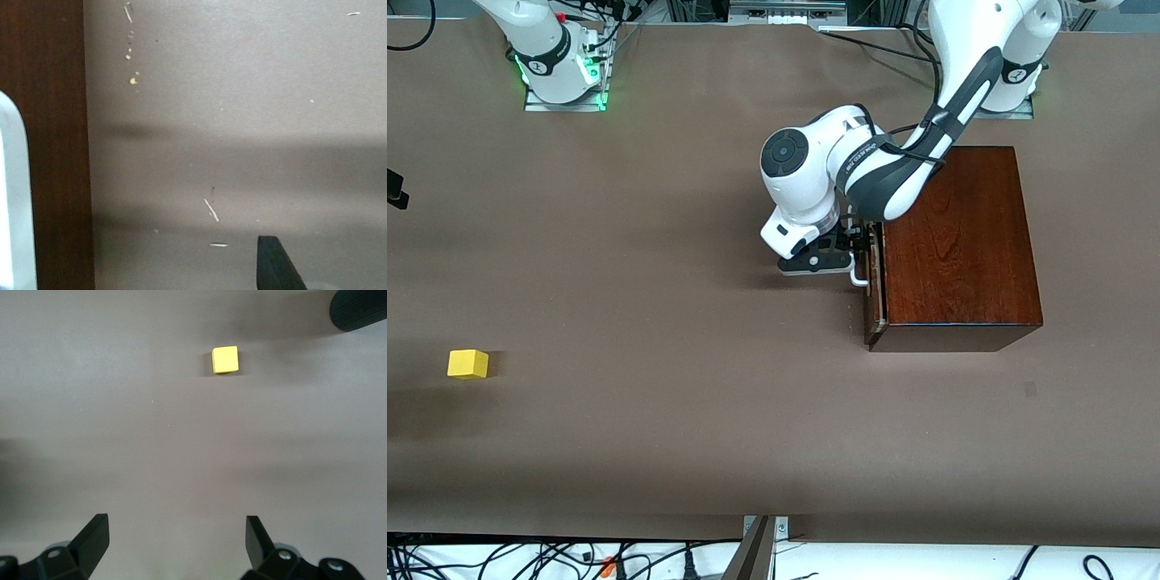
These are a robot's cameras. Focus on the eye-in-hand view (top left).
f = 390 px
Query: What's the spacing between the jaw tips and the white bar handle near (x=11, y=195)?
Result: Roughly 7.1 centimeters
